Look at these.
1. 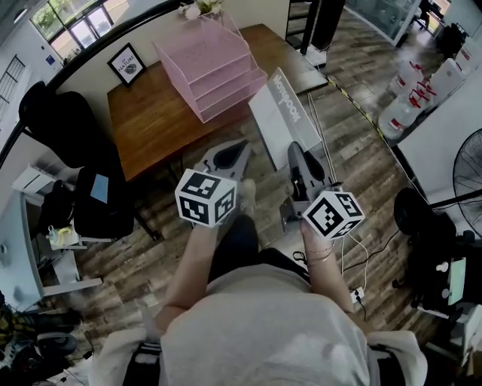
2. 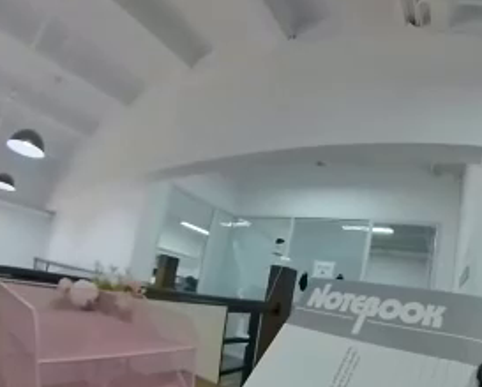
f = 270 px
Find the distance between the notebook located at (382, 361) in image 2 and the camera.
The z-distance from the camera to the notebook located at (382, 361) in image 2 is 138mm.
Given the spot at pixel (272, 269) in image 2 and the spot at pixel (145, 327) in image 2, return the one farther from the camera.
Of the spot at pixel (272, 269) in image 2 and the spot at pixel (145, 327) in image 2, the camera is farther from the spot at pixel (272, 269) in image 2.
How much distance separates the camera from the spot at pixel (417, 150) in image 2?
The image puts the spot at pixel (417, 150) in image 2 at a depth of 1547mm.
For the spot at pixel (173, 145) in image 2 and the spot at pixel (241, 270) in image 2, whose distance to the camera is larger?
Measured from the camera, the farther of the spot at pixel (173, 145) in image 2 and the spot at pixel (241, 270) in image 2 is the spot at pixel (241, 270) in image 2.
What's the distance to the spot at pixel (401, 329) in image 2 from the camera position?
The z-distance from the camera to the spot at pixel (401, 329) in image 2 is 146mm.
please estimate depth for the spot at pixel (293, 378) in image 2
The camera's distance to the spot at pixel (293, 378) in image 2 comes out to 176mm.
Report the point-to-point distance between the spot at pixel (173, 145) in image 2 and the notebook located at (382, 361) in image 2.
As the crow flies, the spot at pixel (173, 145) in image 2 to the notebook located at (382, 361) in image 2 is 3187mm.
